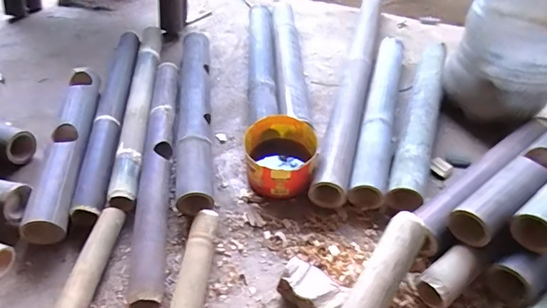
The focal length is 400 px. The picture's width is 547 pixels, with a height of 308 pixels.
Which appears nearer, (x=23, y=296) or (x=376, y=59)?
(x=23, y=296)

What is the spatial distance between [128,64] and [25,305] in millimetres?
605

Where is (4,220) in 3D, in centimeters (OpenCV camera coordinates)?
(-50.3, 12.4, 74.3)

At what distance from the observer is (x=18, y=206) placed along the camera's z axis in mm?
768

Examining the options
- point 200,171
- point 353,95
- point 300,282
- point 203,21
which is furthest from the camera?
point 203,21

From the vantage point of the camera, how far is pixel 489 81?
86.1cm

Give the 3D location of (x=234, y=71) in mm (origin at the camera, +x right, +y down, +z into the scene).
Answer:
(-103, -218, 1057)

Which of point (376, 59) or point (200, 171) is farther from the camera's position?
point (376, 59)

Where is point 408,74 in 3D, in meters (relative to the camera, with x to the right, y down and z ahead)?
(0.363, -0.215, 1.074)

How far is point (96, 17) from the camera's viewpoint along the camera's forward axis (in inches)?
52.19

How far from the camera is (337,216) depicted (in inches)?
30.35

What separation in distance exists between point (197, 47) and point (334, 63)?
1.202 feet

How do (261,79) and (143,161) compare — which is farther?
(261,79)

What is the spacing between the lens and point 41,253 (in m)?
0.72

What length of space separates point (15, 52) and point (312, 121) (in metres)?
0.95

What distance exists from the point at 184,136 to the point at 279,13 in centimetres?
46.4

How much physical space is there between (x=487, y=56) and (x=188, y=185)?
0.67 metres

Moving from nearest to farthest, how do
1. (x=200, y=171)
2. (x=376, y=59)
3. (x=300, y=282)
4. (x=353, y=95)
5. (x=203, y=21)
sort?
(x=300, y=282) < (x=200, y=171) < (x=353, y=95) < (x=376, y=59) < (x=203, y=21)

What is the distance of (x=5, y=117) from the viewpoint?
101.7 centimetres

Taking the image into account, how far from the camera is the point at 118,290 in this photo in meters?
0.68

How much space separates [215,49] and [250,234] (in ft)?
1.89

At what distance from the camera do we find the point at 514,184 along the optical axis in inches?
26.46

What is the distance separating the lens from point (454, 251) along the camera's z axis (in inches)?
26.17
